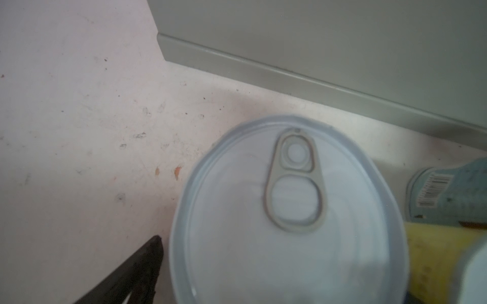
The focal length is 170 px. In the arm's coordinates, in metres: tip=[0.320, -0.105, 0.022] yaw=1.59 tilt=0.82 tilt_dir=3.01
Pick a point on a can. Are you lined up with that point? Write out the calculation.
Can: pixel (445, 192)
Where the gripper would land, going straight down: (240, 243)
Gap right in the image ≈ 0.134 m
Gap up in the image ≈ 0.028 m
Image right, in the arm's axes = (cos(yaw), sin(yaw)) = (cos(1.59), sin(1.59)) = (-0.019, 1.000)
Image up, in the arm's axes = (-sin(yaw), cos(yaw)) = (-1.000, -0.019)
Move = gap right × image right + gap up × image up = 0.134 × (-0.019, 1.000) + 0.028 × (-1.000, -0.019) = (-0.031, 0.133) m
Target = tip + move = (0.320, -0.105) + (-0.031, 0.133) = (0.289, 0.028) m
Length of the move = √((-0.031)² + 0.133²) = 0.137 m
Lined up (within 0.02 m)? 0.137 ≥ 0.02, so no
